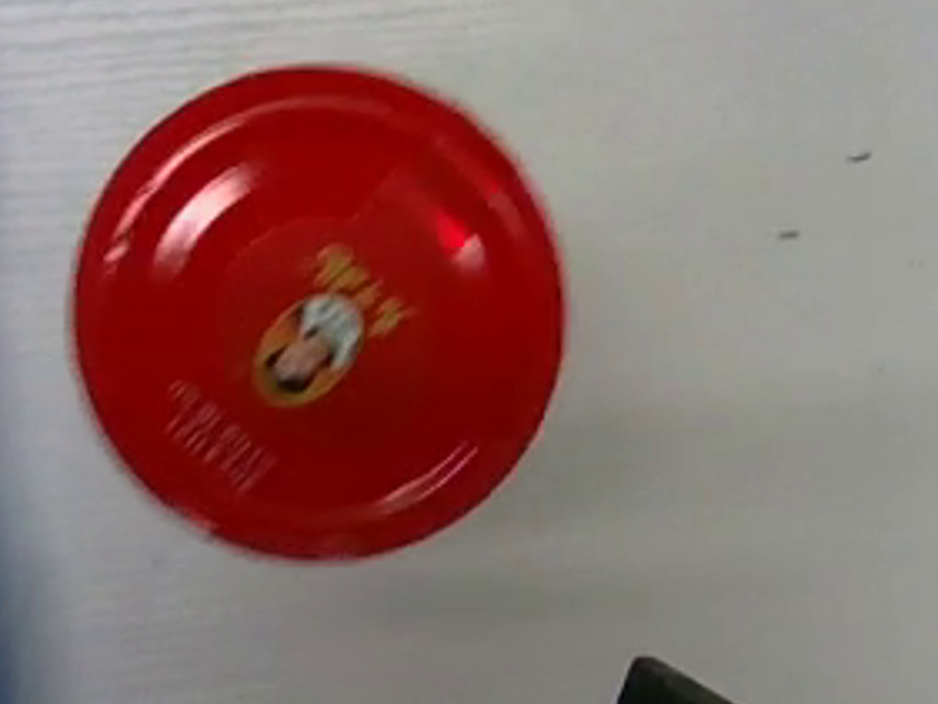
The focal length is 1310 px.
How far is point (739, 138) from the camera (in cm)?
29.1
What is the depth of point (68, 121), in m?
0.295
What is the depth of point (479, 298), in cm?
17.1
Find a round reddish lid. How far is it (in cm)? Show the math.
Position in the image: (318, 271)
Edges: (75, 311), (562, 311)
Size in pixels = 562 - 75 = 487 px
Real size ≈ 6.4 cm
Distance = focal length · real size / size in pixels = 1310 · 6.4 / 487 = 17.2 cm
